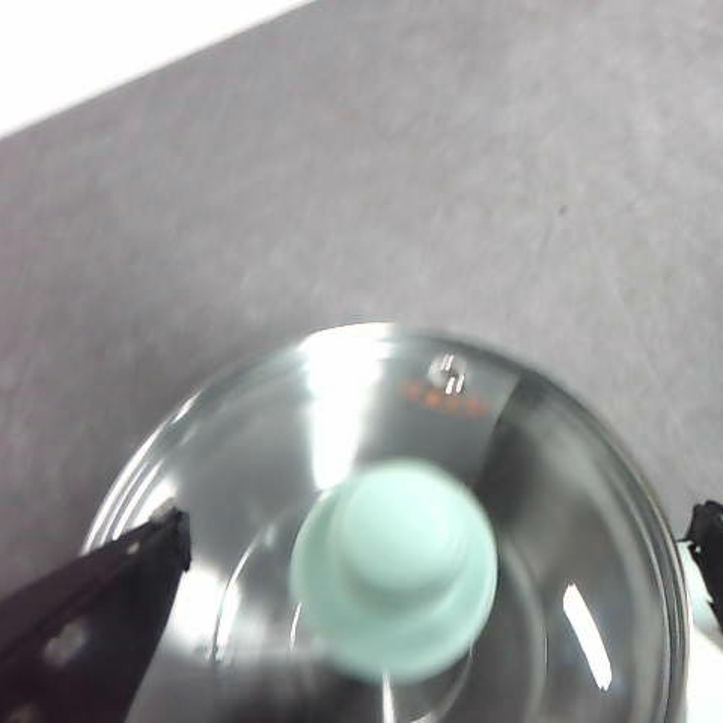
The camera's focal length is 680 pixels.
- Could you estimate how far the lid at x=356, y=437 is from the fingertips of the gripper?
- 10.7 cm from the fingertips.
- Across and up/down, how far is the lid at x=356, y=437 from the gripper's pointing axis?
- Move 3.0 cm to the left and 3.2 cm down.
